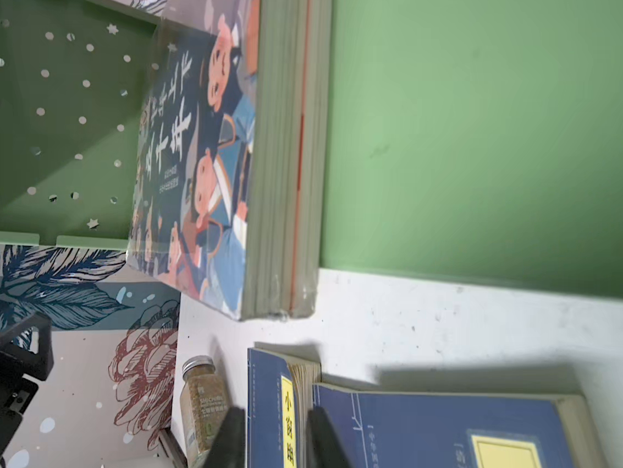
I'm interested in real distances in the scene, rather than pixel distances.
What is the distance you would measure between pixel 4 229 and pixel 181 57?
196 mm

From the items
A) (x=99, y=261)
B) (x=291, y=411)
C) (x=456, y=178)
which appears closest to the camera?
(x=456, y=178)

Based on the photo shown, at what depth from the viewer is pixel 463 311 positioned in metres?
0.221

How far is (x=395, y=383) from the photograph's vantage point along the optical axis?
258 millimetres

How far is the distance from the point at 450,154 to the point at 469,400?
149mm

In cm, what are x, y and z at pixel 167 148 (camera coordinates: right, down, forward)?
(-8.1, -4.5, 19.9)

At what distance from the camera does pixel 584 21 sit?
6.4 centimetres

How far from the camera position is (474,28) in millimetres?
79

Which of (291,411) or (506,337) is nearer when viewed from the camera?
(506,337)

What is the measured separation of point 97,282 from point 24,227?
0.449 meters

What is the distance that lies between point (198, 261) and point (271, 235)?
0.043 m

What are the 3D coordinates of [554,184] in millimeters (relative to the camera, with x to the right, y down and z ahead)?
(41, -8, 67)

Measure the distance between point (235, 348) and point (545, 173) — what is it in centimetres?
44.4

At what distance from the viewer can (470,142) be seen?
0.261 feet

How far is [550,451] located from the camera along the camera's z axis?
161mm

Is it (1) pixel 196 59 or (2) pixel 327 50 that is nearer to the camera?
(2) pixel 327 50

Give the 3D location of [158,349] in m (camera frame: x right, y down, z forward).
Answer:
(-0.309, 0.214, 0.727)

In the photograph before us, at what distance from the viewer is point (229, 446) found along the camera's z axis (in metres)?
0.078

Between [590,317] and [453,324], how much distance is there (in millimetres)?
66

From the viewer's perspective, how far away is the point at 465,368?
21.8 centimetres

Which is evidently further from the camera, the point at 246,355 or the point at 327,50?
the point at 246,355

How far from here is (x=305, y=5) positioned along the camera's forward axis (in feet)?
0.380

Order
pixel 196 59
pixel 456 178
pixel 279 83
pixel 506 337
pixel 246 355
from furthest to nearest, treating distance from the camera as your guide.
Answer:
pixel 246 355 → pixel 506 337 → pixel 196 59 → pixel 279 83 → pixel 456 178
